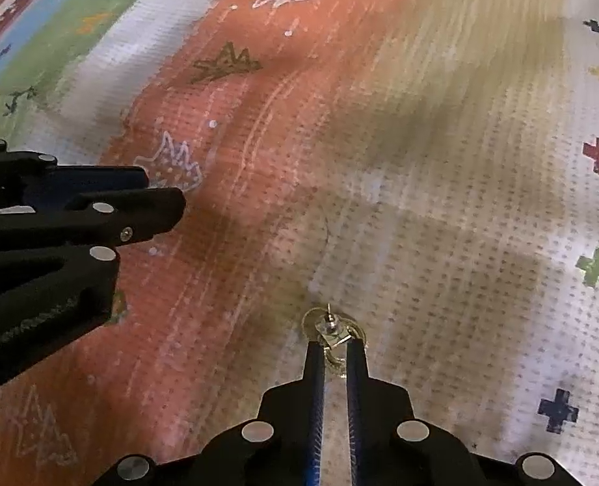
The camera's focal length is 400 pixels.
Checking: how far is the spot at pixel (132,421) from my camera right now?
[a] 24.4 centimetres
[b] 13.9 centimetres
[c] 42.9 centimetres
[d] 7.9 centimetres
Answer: [b]
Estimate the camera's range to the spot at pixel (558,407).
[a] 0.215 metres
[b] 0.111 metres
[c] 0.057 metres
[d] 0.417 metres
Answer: [b]
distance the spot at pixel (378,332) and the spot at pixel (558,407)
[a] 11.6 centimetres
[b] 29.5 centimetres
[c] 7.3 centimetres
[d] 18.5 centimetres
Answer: [c]
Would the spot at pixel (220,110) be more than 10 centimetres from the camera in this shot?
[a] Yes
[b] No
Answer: [a]
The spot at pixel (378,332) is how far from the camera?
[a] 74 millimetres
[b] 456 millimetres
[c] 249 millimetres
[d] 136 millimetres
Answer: [d]
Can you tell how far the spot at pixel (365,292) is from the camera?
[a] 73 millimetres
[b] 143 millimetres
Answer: [b]
